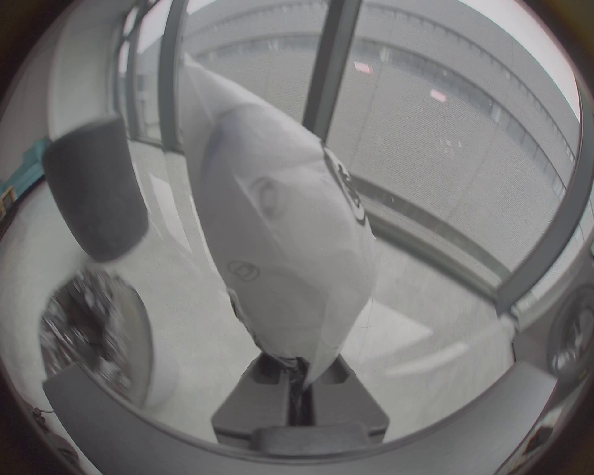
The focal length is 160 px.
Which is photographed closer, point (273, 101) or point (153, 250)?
point (153, 250)

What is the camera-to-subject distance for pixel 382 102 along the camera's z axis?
1.565ft

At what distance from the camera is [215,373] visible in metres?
0.27

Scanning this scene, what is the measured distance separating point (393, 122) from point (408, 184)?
0.28 m

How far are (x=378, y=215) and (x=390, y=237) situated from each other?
0.13m

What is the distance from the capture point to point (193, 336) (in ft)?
1.05

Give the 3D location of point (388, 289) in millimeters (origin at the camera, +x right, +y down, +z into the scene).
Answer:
(340, 191, 524)

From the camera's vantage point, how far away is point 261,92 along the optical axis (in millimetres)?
655

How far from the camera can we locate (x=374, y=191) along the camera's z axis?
715 mm

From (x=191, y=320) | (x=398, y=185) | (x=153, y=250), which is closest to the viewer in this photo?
(x=191, y=320)

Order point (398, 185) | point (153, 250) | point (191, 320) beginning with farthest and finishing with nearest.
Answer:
point (398, 185), point (153, 250), point (191, 320)

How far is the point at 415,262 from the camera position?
0.66 m

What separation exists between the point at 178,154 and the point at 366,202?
1.60m

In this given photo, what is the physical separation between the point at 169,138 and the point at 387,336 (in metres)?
2.08

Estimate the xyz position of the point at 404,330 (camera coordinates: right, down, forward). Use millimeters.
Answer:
(354, 300, 413)

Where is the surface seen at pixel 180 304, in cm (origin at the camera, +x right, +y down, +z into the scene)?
(-32.0, 18.6, 36.6)

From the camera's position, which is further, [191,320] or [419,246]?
[419,246]

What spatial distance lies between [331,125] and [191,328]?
2.968 feet

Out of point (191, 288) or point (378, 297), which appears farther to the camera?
point (378, 297)

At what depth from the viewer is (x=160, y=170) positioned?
2.963ft

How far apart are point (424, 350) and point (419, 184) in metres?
0.66

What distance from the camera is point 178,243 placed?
50.9cm

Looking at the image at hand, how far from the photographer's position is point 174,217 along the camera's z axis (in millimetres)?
598
